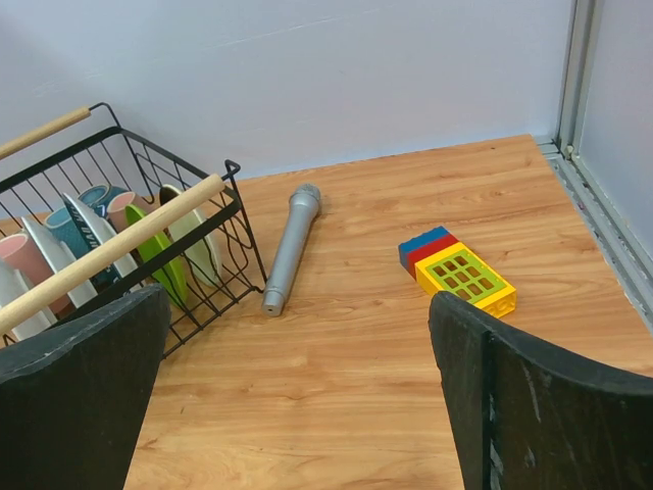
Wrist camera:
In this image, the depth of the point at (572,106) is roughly 69 centimetres.
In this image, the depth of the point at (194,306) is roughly 59 centimetres.
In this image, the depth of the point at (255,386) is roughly 48 centimetres.
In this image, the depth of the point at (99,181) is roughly 83 centimetres.
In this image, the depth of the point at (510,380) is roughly 9 centimetres.
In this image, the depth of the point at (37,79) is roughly 73 centimetres.
